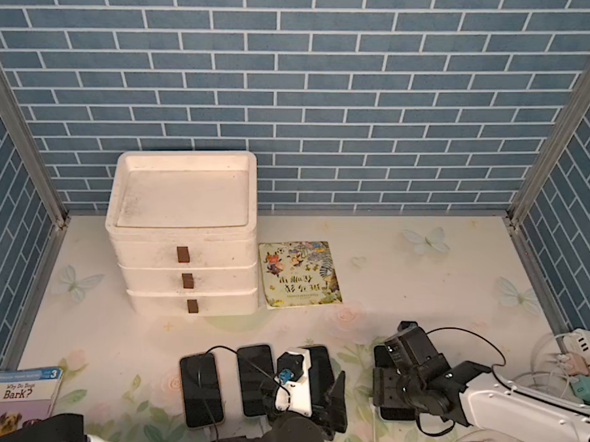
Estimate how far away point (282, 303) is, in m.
1.047
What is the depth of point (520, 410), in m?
0.564
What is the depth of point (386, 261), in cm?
114.7
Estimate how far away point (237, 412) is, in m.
0.908
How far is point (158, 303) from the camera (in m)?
0.995
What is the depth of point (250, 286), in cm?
97.3
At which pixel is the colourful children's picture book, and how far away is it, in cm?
(297, 273), 111.2 cm
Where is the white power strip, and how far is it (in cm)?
(584, 342), 98.0 cm
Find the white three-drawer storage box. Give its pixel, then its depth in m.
(182, 227), 0.864 m
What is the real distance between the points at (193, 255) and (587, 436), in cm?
64.6
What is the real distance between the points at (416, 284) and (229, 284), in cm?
44.2
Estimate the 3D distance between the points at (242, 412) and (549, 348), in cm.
62.8
